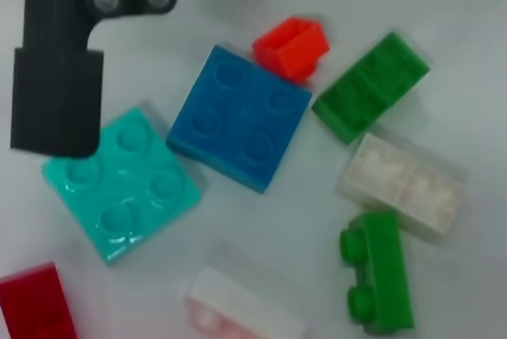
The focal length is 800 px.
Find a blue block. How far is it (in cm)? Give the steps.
Pixel: (236, 122)
Edge pixels: (214, 168), (263, 70)
Apparent size = √((263 − 214)² + (168 − 70)²) = 110 px
Real size ≈ 3.1 cm
Distance from the camera = focal length × real size ÷ apparent size = 800 × 3.1 ÷ 110 = 22.5 cm
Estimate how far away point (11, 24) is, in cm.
23.0
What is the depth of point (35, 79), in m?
0.143
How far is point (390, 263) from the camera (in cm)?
21.4
